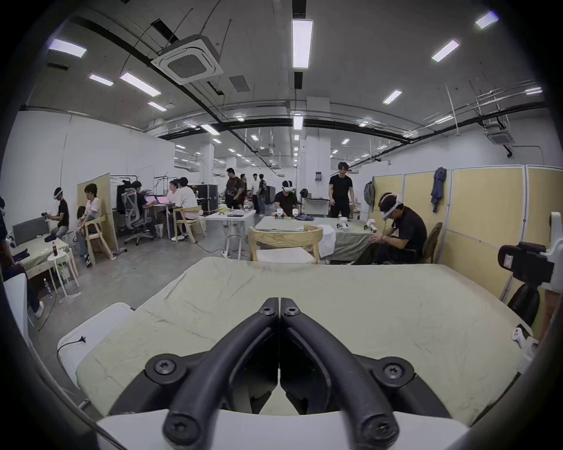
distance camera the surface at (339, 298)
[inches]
28.0 in or so.
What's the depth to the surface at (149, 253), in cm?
The surface at (149, 253) sits about 216.9 cm away.
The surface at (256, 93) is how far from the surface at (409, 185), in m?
Estimated: 6.689 m.
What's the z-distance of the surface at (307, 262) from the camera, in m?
Around 1.244 m.
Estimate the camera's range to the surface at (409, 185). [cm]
It's about 194.9 cm away.
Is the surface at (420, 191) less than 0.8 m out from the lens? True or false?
False.
